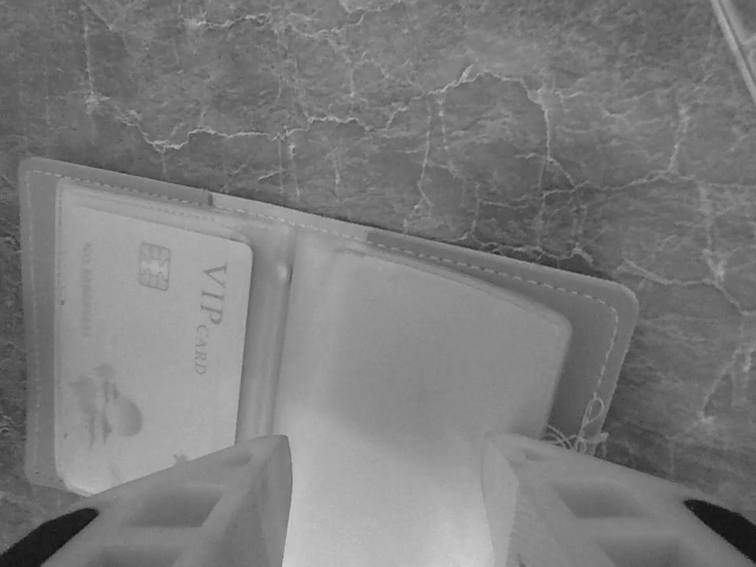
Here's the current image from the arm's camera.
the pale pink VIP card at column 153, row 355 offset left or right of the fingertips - Left by 6.6 cm
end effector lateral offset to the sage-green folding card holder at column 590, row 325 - Right by 4.4 cm
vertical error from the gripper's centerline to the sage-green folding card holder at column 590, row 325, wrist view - Up by 2.1 cm
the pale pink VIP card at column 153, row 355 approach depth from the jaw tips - 3.9 cm
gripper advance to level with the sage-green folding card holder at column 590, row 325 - 1.6 cm
